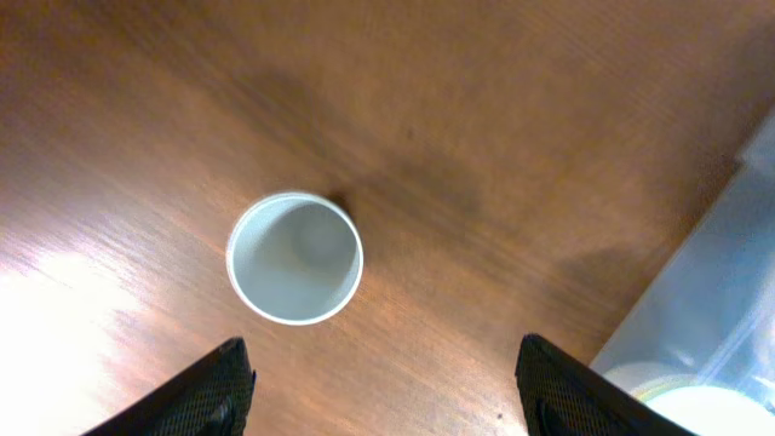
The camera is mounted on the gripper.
Approach-axis distance from fingertips to the round white cup, please. [centimeters] Answer: 19.4
Horizontal alignment with the round white cup requires moving which way, left or right? Answer: left
